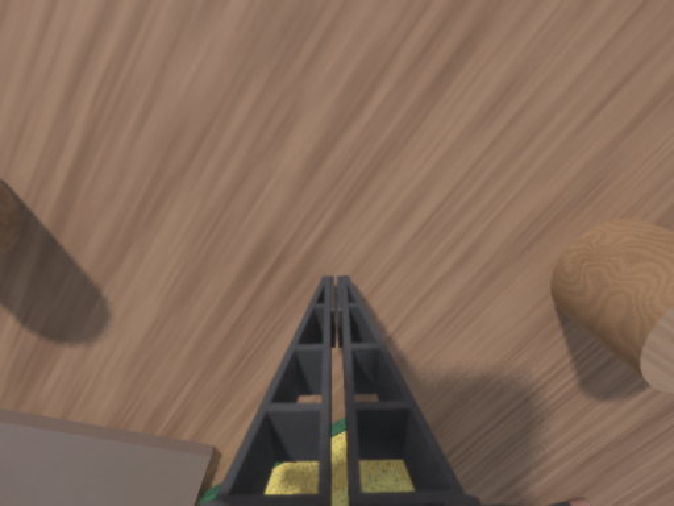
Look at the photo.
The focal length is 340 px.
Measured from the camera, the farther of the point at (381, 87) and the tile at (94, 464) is the tile at (94, 464).
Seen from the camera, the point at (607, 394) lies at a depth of 6.6 in.
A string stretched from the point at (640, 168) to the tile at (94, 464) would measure 9.9 in.
